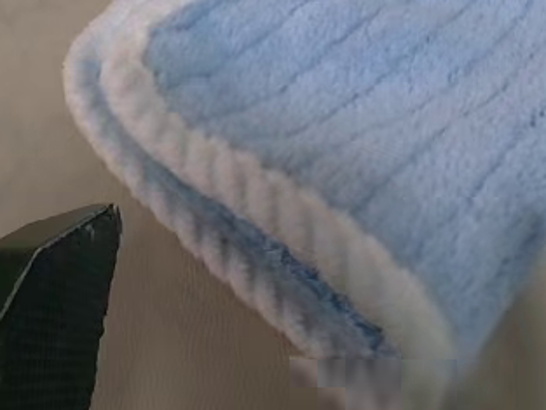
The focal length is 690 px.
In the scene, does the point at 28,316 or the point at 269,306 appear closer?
the point at 28,316

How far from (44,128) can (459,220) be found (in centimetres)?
8.6

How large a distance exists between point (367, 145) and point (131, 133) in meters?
0.038

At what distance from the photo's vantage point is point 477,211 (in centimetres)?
11.3

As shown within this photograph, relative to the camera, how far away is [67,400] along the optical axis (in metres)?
0.082

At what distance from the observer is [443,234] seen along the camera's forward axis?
0.357 ft

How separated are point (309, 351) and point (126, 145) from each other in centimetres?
4.5

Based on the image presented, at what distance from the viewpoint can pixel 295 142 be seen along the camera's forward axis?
4.32 inches

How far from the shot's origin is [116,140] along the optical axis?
11.3cm

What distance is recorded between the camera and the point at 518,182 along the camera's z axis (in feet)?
0.390

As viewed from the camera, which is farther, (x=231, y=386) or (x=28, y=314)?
(x=231, y=386)

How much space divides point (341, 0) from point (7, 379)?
9.2 cm

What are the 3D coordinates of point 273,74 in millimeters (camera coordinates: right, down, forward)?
(0, -23, 120)

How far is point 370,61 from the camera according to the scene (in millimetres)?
124

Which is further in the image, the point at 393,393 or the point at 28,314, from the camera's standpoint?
the point at 393,393

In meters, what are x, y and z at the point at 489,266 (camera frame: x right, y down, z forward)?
(0.035, 0.010, 0.113)

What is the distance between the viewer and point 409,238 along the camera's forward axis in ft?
0.347

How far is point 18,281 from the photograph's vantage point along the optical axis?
0.230 ft

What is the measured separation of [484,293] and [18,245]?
2.84 inches

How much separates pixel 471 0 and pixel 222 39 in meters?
0.054

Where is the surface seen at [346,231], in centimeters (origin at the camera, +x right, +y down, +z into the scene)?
(1.1, 0.4, 10.3)
